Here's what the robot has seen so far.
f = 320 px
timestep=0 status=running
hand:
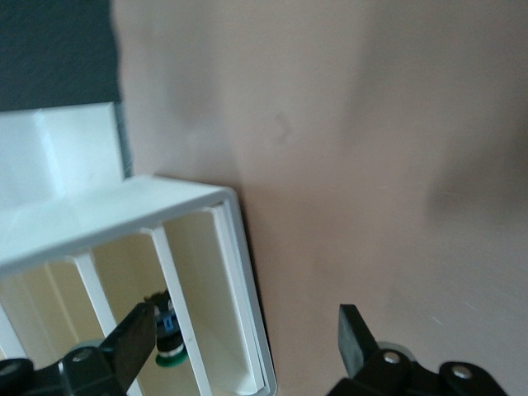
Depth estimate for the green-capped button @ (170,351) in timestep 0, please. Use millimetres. around 351 mm
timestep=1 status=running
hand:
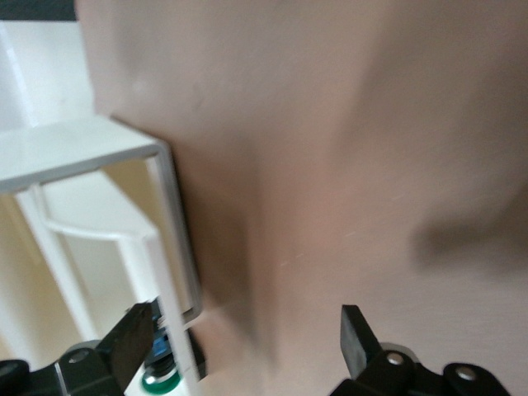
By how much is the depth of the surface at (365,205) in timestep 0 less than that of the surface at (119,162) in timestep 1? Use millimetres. 155 mm
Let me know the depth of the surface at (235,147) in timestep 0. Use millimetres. around 331 mm
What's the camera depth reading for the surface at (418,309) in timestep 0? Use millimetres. around 199 mm
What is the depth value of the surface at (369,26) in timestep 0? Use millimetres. around 175 mm
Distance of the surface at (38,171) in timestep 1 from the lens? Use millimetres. around 312 mm
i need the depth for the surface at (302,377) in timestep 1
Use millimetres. around 296 mm
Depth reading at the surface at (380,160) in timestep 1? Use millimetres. around 158 mm
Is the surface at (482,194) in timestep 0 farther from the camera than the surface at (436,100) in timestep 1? yes
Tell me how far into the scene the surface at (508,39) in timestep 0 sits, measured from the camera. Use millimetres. around 128 mm
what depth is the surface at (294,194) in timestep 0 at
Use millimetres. around 271 mm
